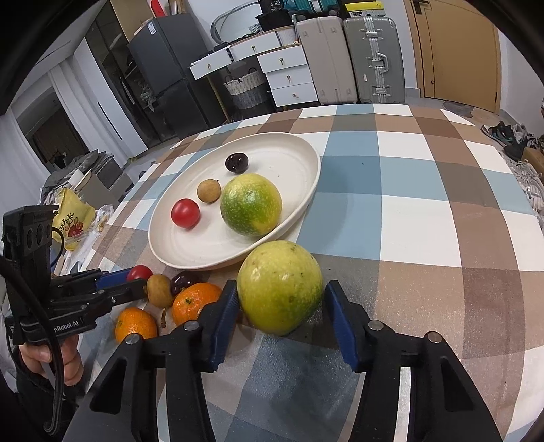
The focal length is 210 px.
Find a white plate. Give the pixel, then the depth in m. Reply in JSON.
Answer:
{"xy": [190, 252], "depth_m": 0.213}

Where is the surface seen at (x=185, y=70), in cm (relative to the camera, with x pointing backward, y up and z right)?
(-142.4, 164.5, -96.6)

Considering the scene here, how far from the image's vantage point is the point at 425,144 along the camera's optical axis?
0.215 metres

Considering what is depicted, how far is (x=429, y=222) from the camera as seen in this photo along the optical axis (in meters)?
0.153

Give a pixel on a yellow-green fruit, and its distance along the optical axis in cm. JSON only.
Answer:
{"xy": [279, 286], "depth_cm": 10.2}

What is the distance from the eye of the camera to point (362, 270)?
0.151 meters

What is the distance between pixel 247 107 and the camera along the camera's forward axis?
1.723m

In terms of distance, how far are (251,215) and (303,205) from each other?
42 millimetres

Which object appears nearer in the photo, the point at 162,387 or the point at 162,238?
the point at 162,387

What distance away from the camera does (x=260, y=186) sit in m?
0.165

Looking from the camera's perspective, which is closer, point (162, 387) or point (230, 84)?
point (162, 387)

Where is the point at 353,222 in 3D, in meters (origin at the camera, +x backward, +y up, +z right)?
(-0.180, 0.011, 0.064)

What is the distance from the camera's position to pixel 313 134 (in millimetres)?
297

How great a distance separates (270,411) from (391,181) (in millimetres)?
236

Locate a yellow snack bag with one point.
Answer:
(71, 218)

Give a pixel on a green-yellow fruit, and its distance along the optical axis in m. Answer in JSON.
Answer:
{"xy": [251, 205], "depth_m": 0.161}

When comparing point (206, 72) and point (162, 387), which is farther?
point (206, 72)

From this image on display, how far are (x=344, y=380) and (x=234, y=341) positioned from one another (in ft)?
0.286

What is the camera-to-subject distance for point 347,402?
0.097 m

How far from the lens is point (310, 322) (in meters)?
0.139

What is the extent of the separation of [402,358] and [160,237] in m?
0.259
